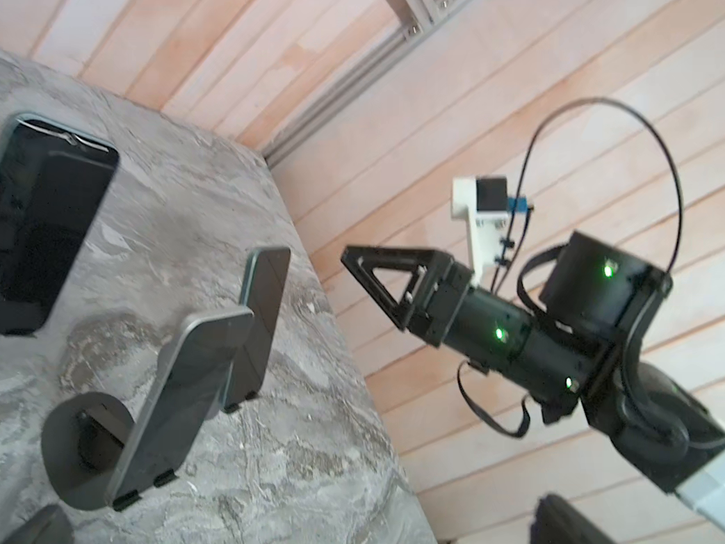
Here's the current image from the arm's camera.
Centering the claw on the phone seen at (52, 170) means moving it 14.8 cm left and 0.4 cm up.
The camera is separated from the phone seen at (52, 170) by 27.6 cm.
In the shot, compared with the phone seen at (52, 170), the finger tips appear lower.
